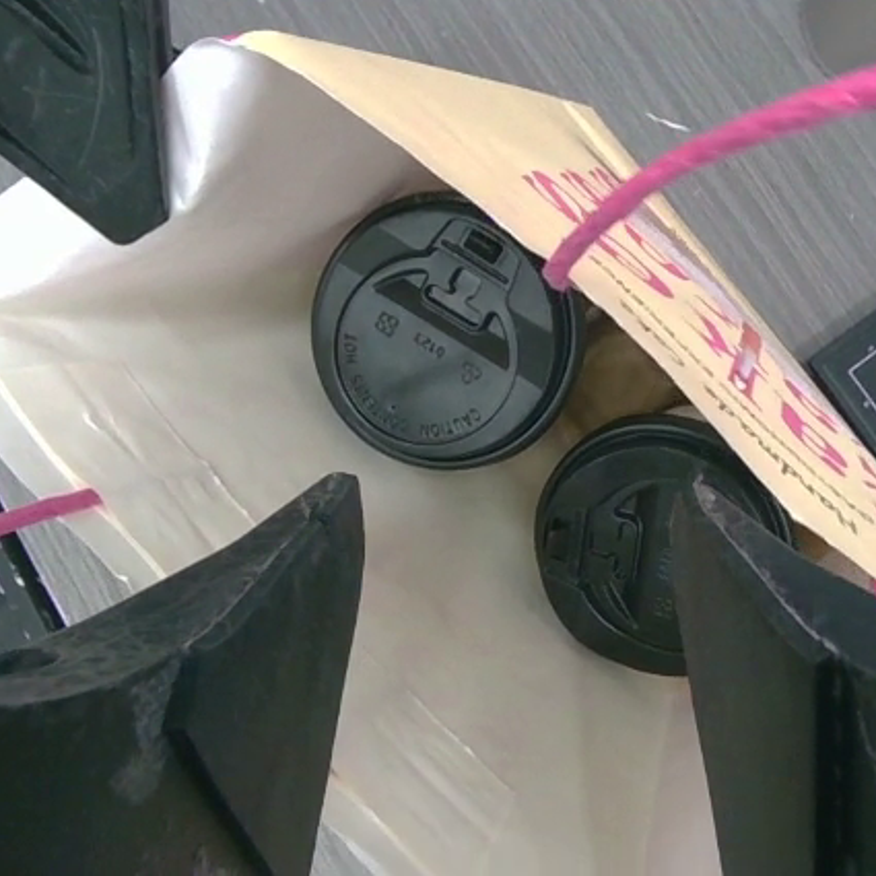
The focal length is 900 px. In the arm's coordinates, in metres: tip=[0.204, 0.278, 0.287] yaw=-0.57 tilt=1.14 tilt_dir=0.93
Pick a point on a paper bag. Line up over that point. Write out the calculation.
Paper bag: pixel (122, 359)
Going straight down, the gripper lands at: (428, 582)
Offset right in the image ≈ -0.088 m
Offset up in the image ≈ 0.045 m
Image right, in the arm's axes = (cos(yaw), sin(yaw)) = (cos(-0.57), sin(-0.57)) = (0.842, -0.540)
Image up, in the arm's axes = (-sin(yaw), cos(yaw)) = (0.540, 0.842)
Move = offset right × image right + offset up × image up = -0.088 × (0.842, -0.540) + 0.045 × (0.540, 0.842) = (-0.050, 0.085) m
New position = tip + move = (0.204, 0.278) + (-0.050, 0.085) = (0.154, 0.363) m
Length of the move = √((-0.050)² + 0.085²) = 0.099 m
Lined up before moving (within 0.02 m)? 0.099 ≥ 0.02, so no
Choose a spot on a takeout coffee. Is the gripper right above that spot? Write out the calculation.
Takeout coffee: pixel (444, 324)
Going straight down, the gripper lands at: (428, 582)
Offset right in the image ≈ -0.005 m
Offset up in the image ≈ 0.074 m
Image right, in the arm's axes = (cos(yaw), sin(yaw)) = (cos(-0.57), sin(-0.57)) = (0.842, -0.540)
Image up, in the arm's axes = (-sin(yaw), cos(yaw)) = (0.540, 0.842)
Move = offset right × image right + offset up × image up = -0.005 × (0.842, -0.540) + 0.074 × (0.540, 0.842) = (0.036, 0.065) m
New position = tip + move = (0.204, 0.278) + (0.036, 0.065) = (0.240, 0.343) m
Length of the move = √(0.036² + 0.065²) = 0.074 m
Lined up (within 0.02 m)? 0.074 ≥ 0.02, so no
